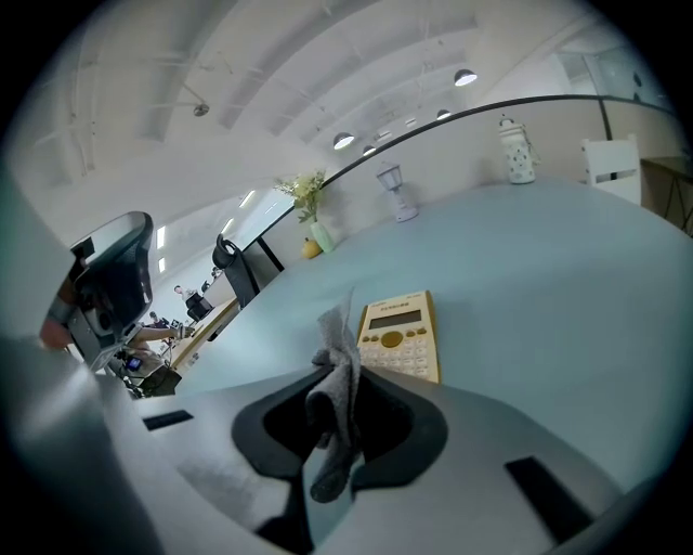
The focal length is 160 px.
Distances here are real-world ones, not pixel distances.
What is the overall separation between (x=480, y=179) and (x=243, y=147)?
4065 millimetres

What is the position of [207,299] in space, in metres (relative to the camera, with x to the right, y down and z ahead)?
(-1.846, 0.225, 1.789)

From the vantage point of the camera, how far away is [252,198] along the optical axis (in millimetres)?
4516

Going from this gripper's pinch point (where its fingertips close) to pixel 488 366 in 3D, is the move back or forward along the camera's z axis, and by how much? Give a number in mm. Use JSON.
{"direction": "back", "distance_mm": 19}

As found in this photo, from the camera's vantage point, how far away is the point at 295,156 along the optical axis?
3642 millimetres

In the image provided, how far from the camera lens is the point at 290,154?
3528 millimetres

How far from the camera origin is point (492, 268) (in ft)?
0.51

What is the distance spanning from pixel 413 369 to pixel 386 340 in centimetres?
3.9

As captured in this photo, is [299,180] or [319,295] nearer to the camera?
[319,295]

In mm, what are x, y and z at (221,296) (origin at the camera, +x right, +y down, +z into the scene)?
(-1344, 147, 1512)

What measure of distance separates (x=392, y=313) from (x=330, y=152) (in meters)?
6.52

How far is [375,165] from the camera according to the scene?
50.5cm

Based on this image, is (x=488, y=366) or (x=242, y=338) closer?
(x=488, y=366)

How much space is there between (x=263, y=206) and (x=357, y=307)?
19.219 feet

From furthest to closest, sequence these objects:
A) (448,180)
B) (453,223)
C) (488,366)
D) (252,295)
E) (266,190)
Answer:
(266,190) > (252,295) > (448,180) > (453,223) > (488,366)

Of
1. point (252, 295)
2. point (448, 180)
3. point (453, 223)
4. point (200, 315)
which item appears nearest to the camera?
point (453, 223)

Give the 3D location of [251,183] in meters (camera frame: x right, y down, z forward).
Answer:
(-1.861, -1.952, 2.676)

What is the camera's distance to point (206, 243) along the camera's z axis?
429.7 centimetres

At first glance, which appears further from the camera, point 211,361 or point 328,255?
point 328,255

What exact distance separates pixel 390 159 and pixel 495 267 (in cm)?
52.1

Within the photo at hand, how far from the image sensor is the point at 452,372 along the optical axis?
0.331 ft

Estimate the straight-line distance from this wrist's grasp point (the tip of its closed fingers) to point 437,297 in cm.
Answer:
13.2

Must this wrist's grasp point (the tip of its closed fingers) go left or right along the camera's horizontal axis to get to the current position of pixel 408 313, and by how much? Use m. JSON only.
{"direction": "right", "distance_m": 0.070}

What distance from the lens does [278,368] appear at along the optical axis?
205 millimetres

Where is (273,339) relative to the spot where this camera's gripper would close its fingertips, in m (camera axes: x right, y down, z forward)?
(-0.129, 0.053, 0.175)

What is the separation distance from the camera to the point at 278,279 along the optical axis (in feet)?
2.44

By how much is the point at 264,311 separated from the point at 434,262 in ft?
1.47
